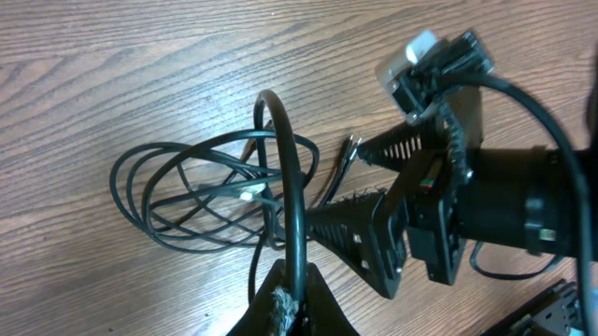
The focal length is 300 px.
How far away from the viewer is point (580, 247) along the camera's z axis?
0.140 metres

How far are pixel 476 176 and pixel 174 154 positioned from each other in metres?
0.258

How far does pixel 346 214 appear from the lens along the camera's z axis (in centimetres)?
17.1

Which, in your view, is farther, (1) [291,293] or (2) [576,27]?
(2) [576,27]

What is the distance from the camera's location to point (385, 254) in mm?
159

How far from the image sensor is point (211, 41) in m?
0.309

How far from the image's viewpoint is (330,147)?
36.1 cm

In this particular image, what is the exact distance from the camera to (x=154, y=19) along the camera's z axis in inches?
11.40

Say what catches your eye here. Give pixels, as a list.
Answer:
- looped cords [187,195]

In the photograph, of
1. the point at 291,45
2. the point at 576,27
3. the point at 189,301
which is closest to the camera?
the point at 189,301

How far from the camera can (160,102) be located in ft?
0.961

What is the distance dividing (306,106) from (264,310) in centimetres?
30.3

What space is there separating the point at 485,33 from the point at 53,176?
56.9cm

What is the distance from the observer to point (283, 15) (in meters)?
0.336

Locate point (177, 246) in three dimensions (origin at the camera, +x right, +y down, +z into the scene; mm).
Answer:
(-122, 78, 301)

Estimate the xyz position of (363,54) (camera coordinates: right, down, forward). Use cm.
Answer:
(7.8, -14.1, 37.5)

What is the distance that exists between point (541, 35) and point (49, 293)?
74.0 cm

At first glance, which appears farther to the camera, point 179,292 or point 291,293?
point 179,292
